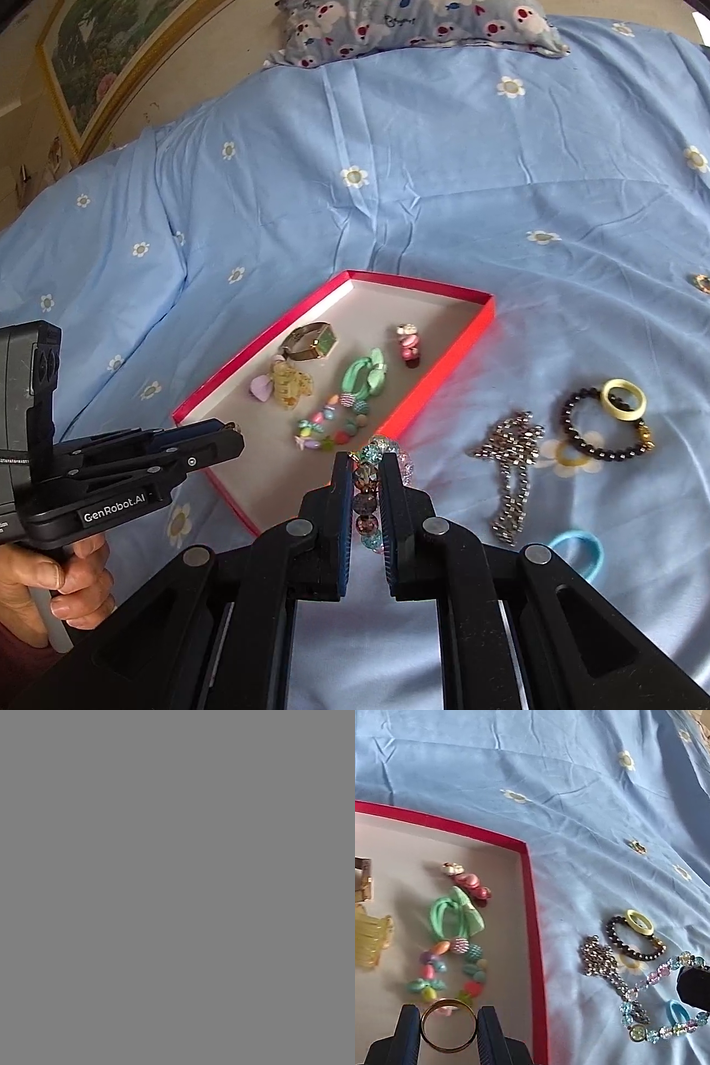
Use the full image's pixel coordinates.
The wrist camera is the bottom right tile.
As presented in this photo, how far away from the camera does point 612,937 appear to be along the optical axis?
31.6cm

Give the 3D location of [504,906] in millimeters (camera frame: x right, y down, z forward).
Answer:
(-25, 18, 285)

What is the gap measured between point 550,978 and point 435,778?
0.35m

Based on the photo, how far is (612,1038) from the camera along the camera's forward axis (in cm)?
21.0

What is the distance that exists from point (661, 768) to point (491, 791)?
52.0cm

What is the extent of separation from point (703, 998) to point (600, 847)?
329 mm

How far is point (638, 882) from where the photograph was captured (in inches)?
15.82

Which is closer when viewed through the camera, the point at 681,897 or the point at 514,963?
the point at 514,963

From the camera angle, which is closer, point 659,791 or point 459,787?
point 459,787

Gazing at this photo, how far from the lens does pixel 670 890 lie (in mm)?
441

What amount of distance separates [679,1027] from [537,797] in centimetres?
40.2

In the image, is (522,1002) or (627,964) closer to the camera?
(522,1002)

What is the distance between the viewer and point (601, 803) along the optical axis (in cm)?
59.3

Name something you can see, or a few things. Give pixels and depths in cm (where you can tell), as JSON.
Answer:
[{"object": "ring", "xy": [449, 1025]}, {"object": "box", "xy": [535, 928], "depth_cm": 24.2}]

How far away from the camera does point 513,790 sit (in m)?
0.50

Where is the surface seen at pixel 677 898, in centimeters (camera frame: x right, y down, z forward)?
(21.9, 0.8, 43.1)

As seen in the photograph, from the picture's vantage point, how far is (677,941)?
355mm

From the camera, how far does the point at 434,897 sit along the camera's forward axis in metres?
0.26
